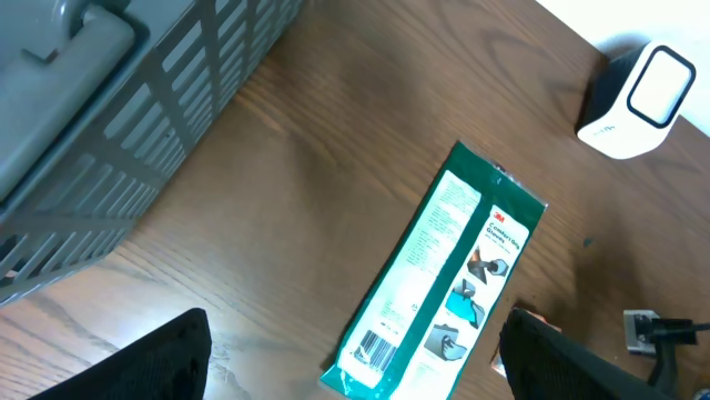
I want to know how far the green package located at column 449, row 279 is from the camera.
(A) 74.2in
(B) 26.1in
(C) 44.0in
(D) 15.5in
Answer:
(D)
Give me the depth of the spot at pixel column 439, row 322.
(A) 71.7in
(B) 15.1in
(C) 32.9in
Answer:
(B)
Please identify which of the spot at pixel column 171, row 120 and the spot at pixel column 284, row 48 is nearest the camera.
(A) the spot at pixel column 284, row 48
(B) the spot at pixel column 171, row 120
Answer:
(B)
is the spot at pixel column 269, row 119 behind the spot at pixel column 567, row 323 depth-wise
(A) No
(B) Yes
Answer:
(A)
Distance from camera to the spot at pixel column 247, row 232: does it exceed 20in?
(A) Yes
(B) No
Answer:
(B)
